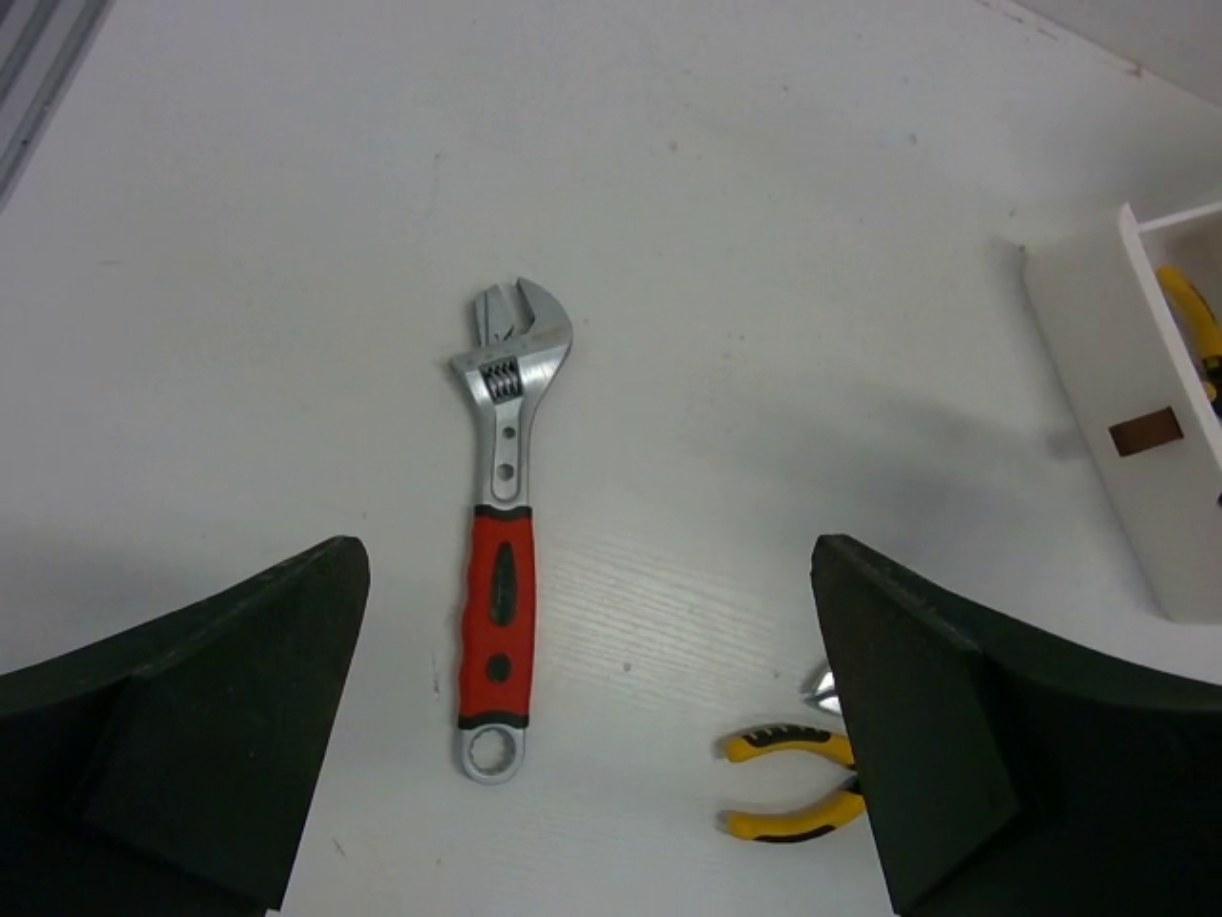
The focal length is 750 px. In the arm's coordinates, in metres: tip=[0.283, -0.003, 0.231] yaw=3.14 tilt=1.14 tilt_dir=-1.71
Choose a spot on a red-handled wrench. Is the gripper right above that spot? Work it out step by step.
Red-handled wrench: at (501, 597)
Where the gripper would land: (480, 606)
Error right in the image ≈ 0.010 m
Error up in the image ≈ 0.005 m
Image right, in the arm's axes = (cos(yaw), sin(yaw)) = (cos(3.14), sin(3.14)) = (-1.000, 0.002)
Image up, in the arm's axes = (-sin(yaw), cos(yaw)) = (-0.002, -1.000)
Move = error right × image right + error up × image up = 0.010 × (-1.000, 0.002) + 0.005 × (-0.002, -1.000) = (-0.010, -0.005) m
Goal = tip + move = (0.283, -0.003) + (-0.010, -0.005) = (0.273, -0.008) m
Length of the move = √((-0.010)² + (-0.005)²) = 0.011 m
Lined up (within 0.02 m)? 0.011 < 0.02, so yes
